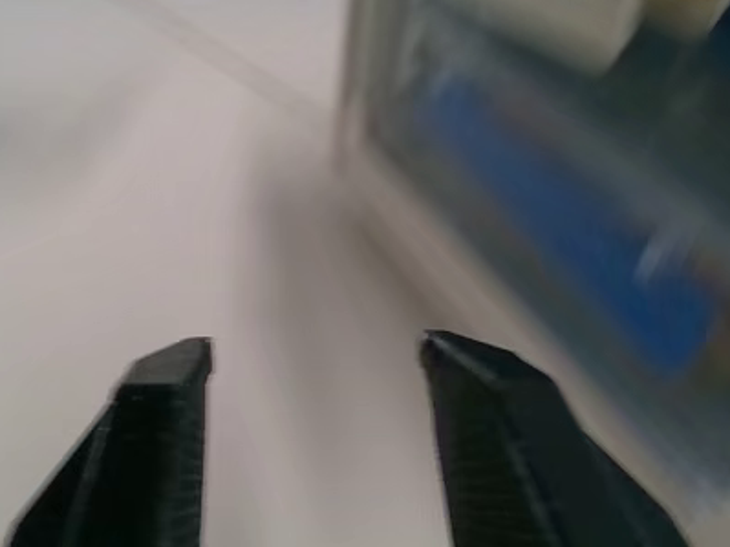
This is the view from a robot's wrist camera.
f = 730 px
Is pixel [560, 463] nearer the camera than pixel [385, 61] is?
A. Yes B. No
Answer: A.
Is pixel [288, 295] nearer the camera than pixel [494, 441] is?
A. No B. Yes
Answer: A.
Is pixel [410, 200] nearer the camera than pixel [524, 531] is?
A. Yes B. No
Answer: B.
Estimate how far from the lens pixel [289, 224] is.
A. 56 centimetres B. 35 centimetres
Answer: B.
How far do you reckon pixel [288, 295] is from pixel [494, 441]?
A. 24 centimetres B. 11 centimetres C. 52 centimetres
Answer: A.
